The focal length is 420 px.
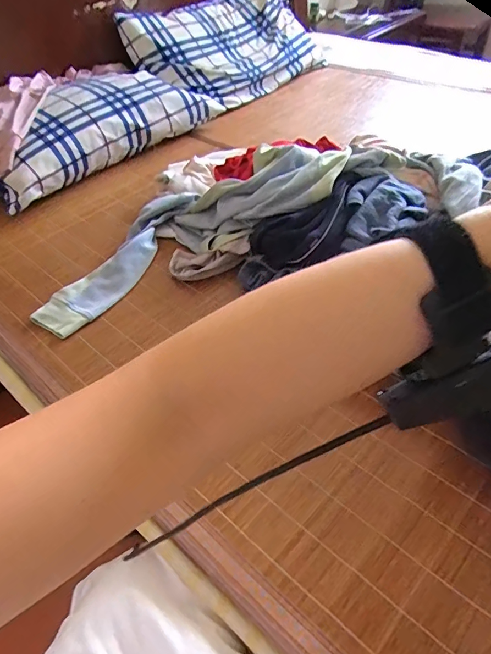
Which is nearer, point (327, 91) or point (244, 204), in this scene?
point (244, 204)

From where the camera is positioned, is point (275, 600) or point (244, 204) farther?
point (244, 204)

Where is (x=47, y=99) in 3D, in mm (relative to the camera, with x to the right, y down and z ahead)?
(-474, -543, 1008)

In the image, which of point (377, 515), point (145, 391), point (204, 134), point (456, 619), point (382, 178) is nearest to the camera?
point (145, 391)

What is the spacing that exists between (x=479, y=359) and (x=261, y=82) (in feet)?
4.586

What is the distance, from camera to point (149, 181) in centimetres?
101.8

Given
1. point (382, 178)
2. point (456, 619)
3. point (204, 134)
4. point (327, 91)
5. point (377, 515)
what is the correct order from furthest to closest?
point (327, 91) > point (204, 134) > point (382, 178) > point (377, 515) > point (456, 619)

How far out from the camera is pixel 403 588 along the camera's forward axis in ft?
1.373

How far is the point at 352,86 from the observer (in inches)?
54.39

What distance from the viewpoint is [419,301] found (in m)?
0.190

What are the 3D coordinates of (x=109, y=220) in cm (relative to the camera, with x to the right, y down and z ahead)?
(-30.1, -23.3, 92.7)

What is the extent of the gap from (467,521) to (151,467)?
16.89 inches

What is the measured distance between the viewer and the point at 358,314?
0.636 ft

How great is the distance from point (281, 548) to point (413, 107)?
129.4 centimetres

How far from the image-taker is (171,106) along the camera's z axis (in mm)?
1113

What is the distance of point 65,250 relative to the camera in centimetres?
87.4

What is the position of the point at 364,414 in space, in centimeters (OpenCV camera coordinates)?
(15.7, 11.7, 56.3)

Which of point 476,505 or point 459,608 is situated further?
point 476,505

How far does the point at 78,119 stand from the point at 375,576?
1064mm

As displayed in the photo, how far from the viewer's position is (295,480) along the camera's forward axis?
49.9cm

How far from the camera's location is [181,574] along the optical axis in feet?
1.427

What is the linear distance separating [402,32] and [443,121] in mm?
1126

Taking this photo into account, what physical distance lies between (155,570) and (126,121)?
0.974 m
